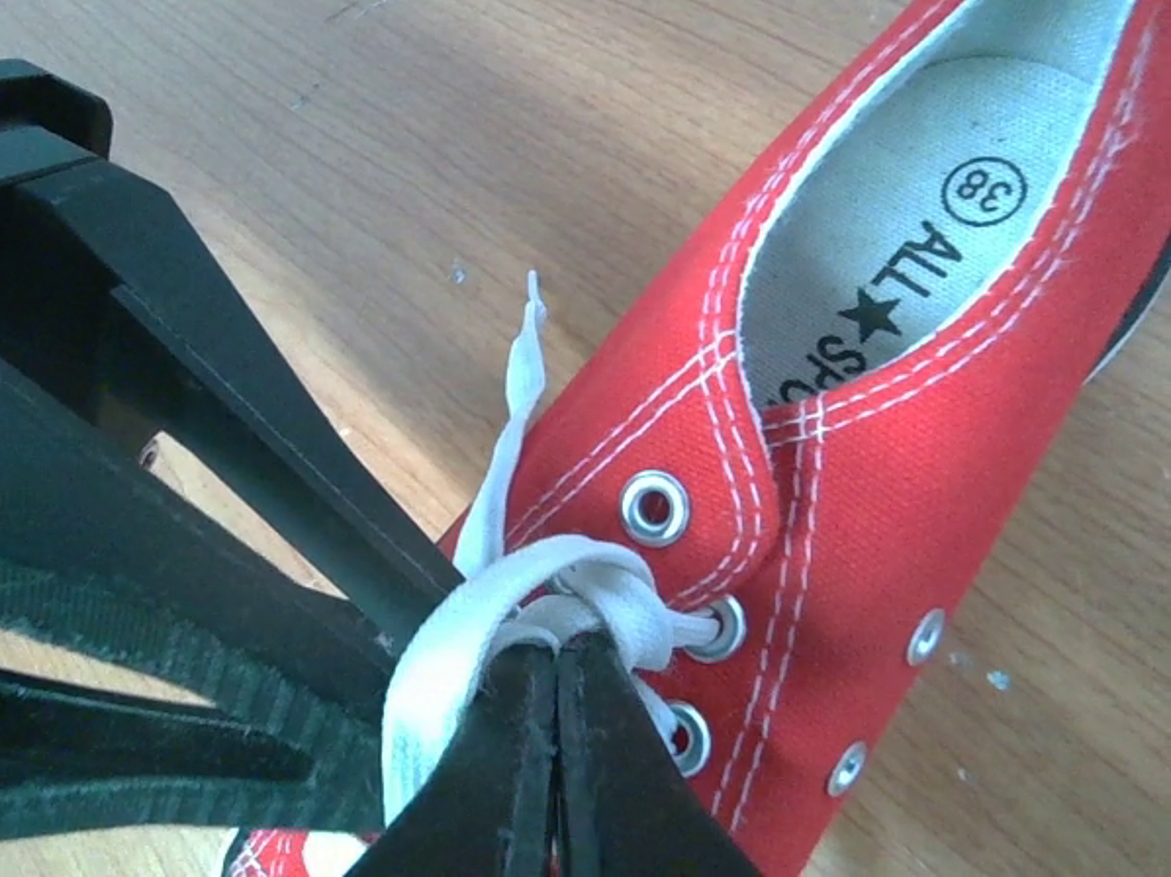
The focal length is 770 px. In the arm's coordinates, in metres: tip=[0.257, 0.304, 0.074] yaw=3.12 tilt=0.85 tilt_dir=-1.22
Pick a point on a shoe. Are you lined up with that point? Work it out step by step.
Shoe: at (811, 425)
Where the gripper would land if lowered vertically: (553, 678)
Error right in the image ≈ 0.033 m
Error up in the image ≈ 0.031 m
Image right, in the arm's axes = (cos(yaw), sin(yaw)) = (cos(3.12), sin(3.12)) = (-1.000, 0.022)
Image up, in the arm's axes = (-sin(yaw), cos(yaw)) = (-0.022, -1.000)
Move = error right × image right + error up × image up = 0.033 × (-1.000, 0.022) + 0.031 × (-0.022, -1.000) = (-0.034, -0.030) m
Goal = tip + move = (0.257, 0.304) + (-0.034, -0.030) = (0.223, 0.274) m
Length of the move = √((-0.034)² + (-0.030)²) = 0.045 m
Lined up (within 0.02 m)? 0.045 ≥ 0.02, so no
